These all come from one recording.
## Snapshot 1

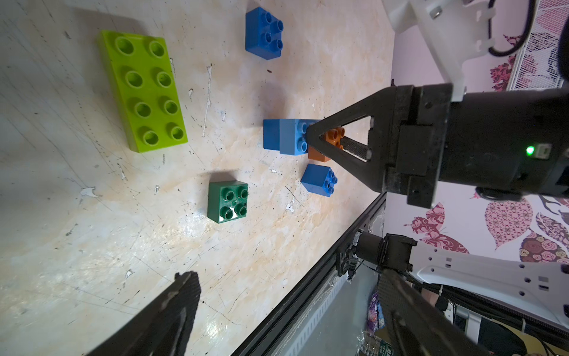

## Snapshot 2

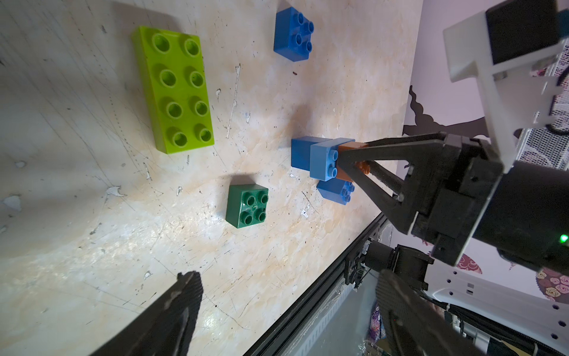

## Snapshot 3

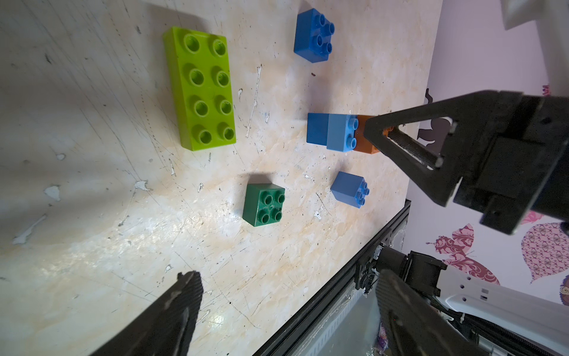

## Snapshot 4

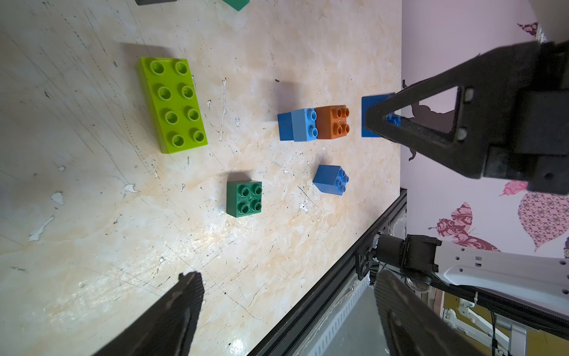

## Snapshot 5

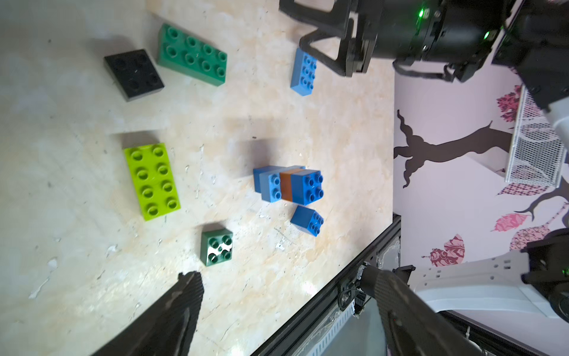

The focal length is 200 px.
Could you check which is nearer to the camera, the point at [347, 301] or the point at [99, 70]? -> It looks like the point at [99, 70] is nearer.
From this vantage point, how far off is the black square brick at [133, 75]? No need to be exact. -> Its depth is about 17 centimeters.
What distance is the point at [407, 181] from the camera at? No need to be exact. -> It's about 71 centimeters away.
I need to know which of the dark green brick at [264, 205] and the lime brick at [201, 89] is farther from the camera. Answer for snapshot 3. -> It would be the dark green brick.
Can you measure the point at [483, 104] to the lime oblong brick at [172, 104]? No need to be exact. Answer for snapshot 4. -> About 20 centimeters.
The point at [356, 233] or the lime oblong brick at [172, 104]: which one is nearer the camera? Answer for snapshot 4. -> The nearer one is the lime oblong brick at [172, 104].
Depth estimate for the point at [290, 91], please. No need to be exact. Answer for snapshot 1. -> Roughly 26 centimeters.
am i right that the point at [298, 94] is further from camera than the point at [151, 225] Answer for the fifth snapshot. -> yes
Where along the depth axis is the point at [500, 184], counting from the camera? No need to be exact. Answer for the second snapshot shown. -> Close to 12 centimeters.
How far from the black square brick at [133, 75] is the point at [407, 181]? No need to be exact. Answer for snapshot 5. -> The distance is about 78 centimeters.
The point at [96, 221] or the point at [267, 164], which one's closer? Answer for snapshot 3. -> The point at [96, 221].
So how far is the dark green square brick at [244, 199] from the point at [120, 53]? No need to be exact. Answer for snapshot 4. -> approx 14 centimeters
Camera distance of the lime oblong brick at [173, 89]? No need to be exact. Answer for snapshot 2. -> Somewhere near 12 centimeters.
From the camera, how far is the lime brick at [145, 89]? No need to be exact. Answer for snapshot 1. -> Close to 12 centimeters.
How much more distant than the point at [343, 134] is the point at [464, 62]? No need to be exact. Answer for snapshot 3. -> Looks like 38 centimeters.
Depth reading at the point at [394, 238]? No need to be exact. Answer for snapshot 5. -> 70 centimeters or so.
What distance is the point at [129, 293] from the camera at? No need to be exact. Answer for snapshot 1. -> The depth is 15 centimeters.
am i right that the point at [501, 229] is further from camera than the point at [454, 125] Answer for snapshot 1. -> yes
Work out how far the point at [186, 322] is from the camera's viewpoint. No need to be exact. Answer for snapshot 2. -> Its depth is about 8 centimeters.
